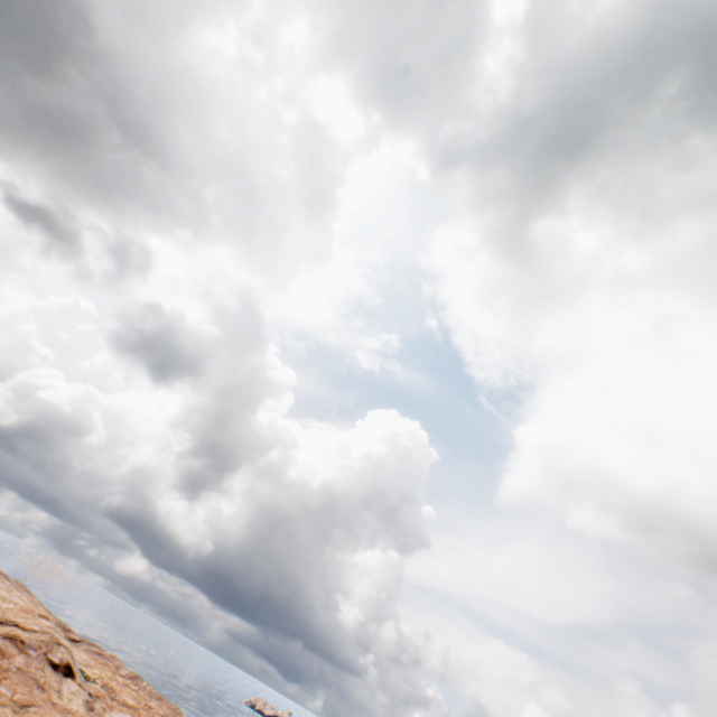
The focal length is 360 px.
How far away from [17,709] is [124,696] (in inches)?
1061

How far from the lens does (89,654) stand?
1786 inches

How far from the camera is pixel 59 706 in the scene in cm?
2541

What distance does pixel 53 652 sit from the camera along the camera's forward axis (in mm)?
28562

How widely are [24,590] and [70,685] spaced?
27065 millimetres

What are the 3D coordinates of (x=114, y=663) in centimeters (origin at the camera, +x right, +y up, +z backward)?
(-3203, -4013, -4712)

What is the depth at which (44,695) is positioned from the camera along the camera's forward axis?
82.6 feet

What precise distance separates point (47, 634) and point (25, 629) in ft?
6.35

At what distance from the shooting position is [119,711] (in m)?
38.1

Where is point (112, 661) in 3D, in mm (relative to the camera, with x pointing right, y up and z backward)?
(-32411, -39941, -47250)

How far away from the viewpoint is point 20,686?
2430 centimetres

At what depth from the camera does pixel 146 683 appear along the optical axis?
4797 centimetres

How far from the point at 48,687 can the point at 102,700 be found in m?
18.1

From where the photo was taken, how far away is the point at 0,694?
888 inches

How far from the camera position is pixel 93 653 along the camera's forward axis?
4619cm

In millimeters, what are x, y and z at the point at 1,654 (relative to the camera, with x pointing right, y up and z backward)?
(-24727, -20535, -24844)
